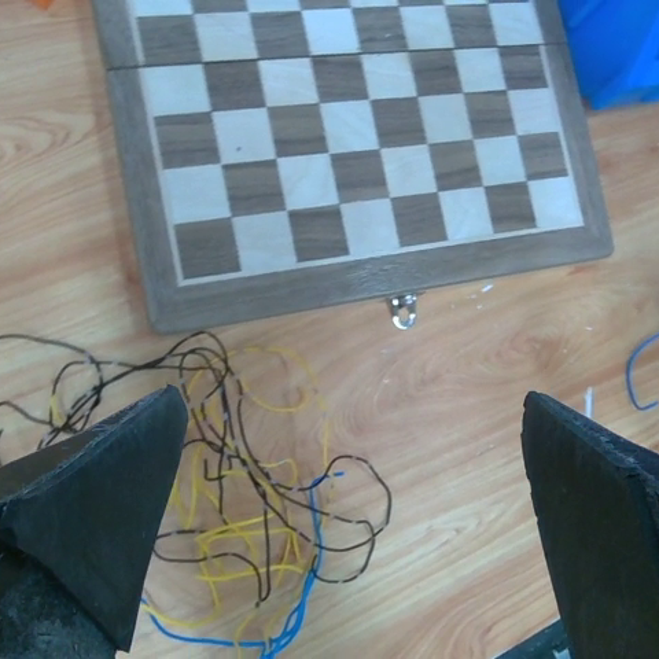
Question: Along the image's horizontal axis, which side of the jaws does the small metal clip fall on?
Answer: Right

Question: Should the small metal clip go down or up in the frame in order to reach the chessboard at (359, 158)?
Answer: Up

